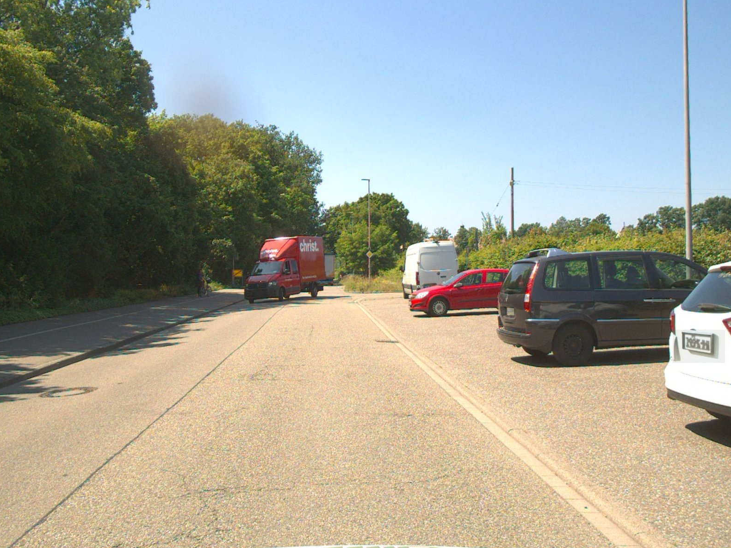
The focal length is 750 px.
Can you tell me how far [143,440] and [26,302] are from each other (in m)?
20.7

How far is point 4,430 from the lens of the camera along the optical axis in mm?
7606

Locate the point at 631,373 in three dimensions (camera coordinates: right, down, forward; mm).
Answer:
(3744, 1340, 10640)

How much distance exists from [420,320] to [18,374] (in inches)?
522

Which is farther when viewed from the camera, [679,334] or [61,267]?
[61,267]

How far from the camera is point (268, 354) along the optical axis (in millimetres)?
14037

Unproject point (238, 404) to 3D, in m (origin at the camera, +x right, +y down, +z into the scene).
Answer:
(-1.49, 1.46, 8.76)

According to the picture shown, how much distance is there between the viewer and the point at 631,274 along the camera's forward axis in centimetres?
1248

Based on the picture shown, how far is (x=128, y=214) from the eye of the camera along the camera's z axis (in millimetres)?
38898

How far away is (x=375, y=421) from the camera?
306 inches

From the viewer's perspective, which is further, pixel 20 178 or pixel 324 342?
pixel 20 178

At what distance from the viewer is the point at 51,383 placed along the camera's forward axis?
11.4 m

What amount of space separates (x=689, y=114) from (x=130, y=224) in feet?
99.9

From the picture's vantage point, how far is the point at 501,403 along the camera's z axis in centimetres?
887

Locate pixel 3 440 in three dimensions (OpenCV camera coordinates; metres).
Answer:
(-3.57, 1.56, 7.27)

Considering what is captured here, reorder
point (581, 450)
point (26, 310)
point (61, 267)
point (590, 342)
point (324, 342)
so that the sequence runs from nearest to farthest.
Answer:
point (581, 450) < point (590, 342) < point (324, 342) < point (26, 310) < point (61, 267)

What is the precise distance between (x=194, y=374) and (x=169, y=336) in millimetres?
8679

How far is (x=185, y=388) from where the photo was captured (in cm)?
1002

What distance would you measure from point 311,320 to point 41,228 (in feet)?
43.3

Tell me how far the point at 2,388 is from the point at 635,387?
8.91 metres

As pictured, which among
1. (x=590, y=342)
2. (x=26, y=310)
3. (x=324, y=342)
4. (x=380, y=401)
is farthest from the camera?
(x=26, y=310)

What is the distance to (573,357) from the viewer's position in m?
11.9

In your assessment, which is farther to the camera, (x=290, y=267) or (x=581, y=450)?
(x=290, y=267)
